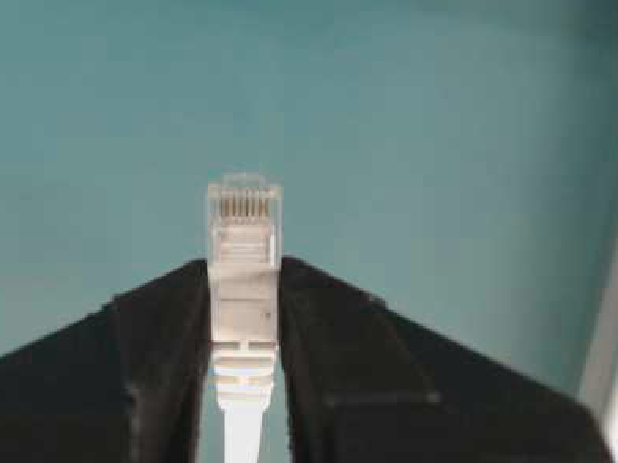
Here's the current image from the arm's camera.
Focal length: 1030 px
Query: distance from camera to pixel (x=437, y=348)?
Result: ~10.5 cm
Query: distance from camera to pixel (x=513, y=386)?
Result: ~9.5 cm
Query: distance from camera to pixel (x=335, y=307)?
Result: ~11.8 cm
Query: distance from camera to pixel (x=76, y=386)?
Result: ~9.1 cm
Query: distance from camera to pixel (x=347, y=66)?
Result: ~22.7 cm
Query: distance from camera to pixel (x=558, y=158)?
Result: ~22.9 cm
